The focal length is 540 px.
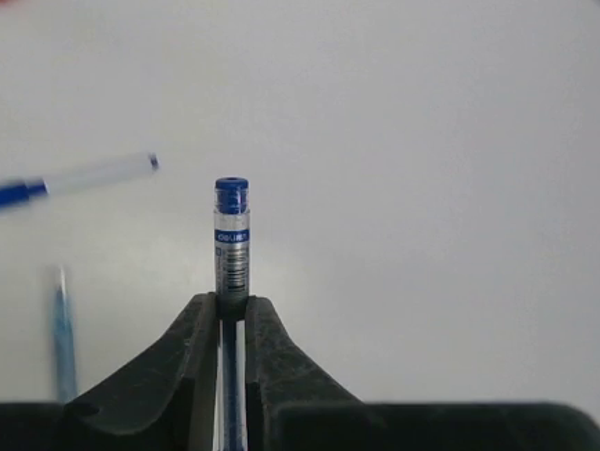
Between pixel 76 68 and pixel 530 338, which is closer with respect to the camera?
pixel 76 68

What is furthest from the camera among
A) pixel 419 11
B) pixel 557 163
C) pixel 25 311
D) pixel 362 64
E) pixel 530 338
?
pixel 557 163

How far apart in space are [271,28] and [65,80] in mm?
156

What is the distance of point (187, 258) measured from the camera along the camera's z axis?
0.356 meters

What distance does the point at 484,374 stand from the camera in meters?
0.508

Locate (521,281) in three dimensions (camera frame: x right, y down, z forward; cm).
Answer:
(21.5, 5.5, 54.4)

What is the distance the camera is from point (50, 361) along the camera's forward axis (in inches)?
11.97

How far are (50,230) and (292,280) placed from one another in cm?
17.3

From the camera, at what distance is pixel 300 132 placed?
411 millimetres

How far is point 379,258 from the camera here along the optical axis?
0.446 metres

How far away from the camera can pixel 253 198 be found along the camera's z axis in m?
0.386

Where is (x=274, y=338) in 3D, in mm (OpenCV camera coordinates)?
(-5, 23, 109)

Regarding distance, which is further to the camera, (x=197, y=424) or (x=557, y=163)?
(x=557, y=163)

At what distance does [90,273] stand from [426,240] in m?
0.284

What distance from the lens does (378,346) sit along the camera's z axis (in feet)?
1.449

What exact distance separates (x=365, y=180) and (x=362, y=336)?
4.92 inches

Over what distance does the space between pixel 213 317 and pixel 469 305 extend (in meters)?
0.418

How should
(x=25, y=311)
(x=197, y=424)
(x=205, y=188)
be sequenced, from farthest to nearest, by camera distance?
(x=205, y=188), (x=25, y=311), (x=197, y=424)

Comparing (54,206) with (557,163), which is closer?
(54,206)

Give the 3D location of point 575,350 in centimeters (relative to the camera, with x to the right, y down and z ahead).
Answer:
(28.9, 13.2, 58.6)

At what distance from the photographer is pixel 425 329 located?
47.0cm

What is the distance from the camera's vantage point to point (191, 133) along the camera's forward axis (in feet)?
1.190

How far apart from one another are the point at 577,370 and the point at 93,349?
0.502 m
